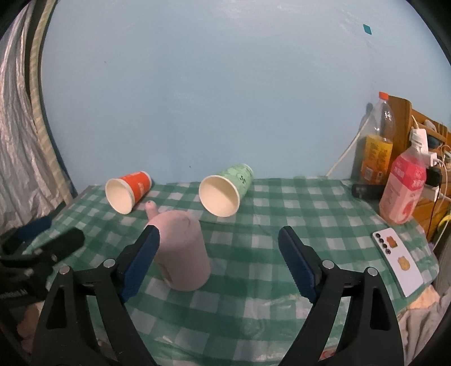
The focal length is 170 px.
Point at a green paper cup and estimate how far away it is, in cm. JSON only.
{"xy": [221, 191], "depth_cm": 36.1}
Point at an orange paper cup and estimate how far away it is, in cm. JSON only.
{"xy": [132, 188], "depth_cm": 35.2}
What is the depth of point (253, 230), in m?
0.298
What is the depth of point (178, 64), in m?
0.325
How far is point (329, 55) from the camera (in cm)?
26.3
